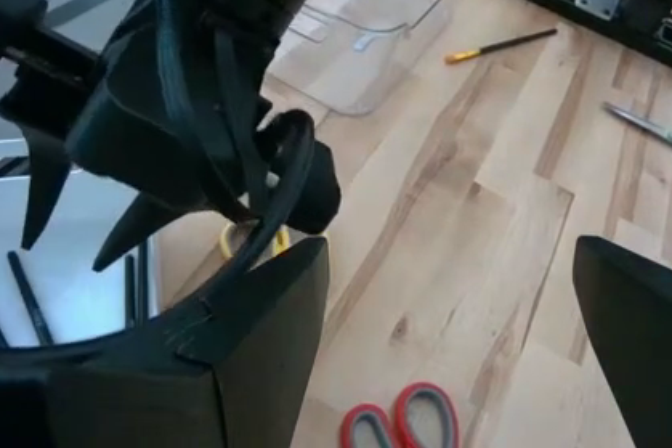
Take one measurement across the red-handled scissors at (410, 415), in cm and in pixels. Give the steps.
Actual size ~ 6.9 cm
Opposite edges: (347, 415), (456, 415)
Apparent size = 456 - 347 = 109 px
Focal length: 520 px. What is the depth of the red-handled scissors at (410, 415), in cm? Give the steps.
Distance = focal length * actual size / apparent size = 520 * 6.9 / 109 = 32.9 cm
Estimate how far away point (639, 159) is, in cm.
52.8
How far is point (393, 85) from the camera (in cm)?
51.8
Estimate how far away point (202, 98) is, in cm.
17.5
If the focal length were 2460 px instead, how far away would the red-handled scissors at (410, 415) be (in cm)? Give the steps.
Distance = focal length * actual size / apparent size = 2460 * 6.9 / 109 = 155.7 cm
